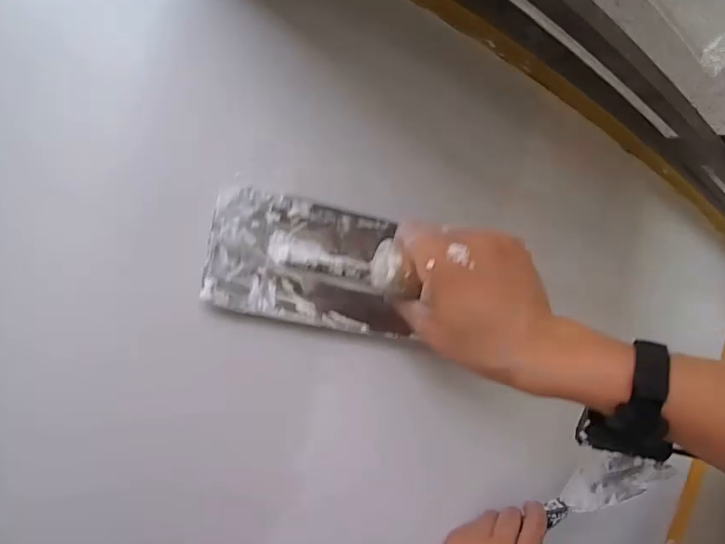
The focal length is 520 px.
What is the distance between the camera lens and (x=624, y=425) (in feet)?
0.908

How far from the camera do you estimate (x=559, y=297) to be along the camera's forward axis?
0.482 meters

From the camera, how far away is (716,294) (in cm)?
66.6

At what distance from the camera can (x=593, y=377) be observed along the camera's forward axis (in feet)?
0.904

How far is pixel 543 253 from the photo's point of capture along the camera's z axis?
468 mm

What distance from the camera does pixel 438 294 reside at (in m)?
0.304

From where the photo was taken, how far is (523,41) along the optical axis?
369mm

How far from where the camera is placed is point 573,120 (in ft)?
1.546

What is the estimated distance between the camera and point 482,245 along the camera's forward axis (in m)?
0.305
